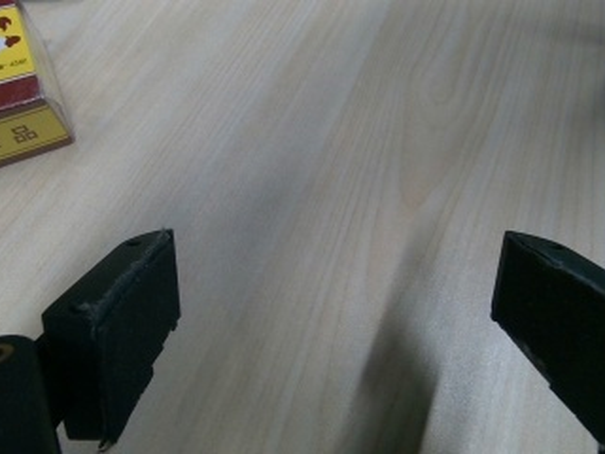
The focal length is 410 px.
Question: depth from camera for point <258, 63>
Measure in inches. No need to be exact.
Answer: 7 in

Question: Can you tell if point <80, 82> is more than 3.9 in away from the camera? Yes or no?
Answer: yes

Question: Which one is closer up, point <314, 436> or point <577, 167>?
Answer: point <314, 436>

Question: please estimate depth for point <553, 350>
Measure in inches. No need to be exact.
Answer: 3 in

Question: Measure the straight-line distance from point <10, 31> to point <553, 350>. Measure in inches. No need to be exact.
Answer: 7 in

